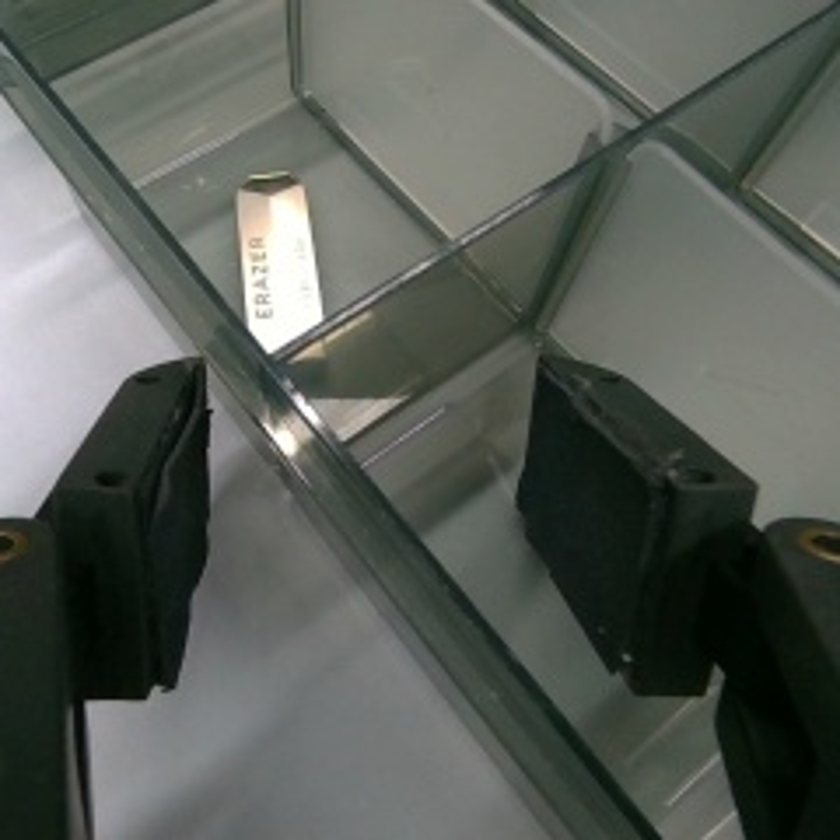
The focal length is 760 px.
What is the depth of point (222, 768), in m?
0.10
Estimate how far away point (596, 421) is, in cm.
7.4
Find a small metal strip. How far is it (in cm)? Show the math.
Location: (278, 264)
Endpoints: (242, 264), (311, 255)
Size in the image = sqrt((311 - 242)^2 + (264 - 255)^2) = 70 px
Actual size ≈ 1.1 cm
Distance from the camera = focal length * actual size / size in the image = 760 * 1.1 / 70 = 11.9 cm
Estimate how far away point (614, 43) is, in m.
0.14
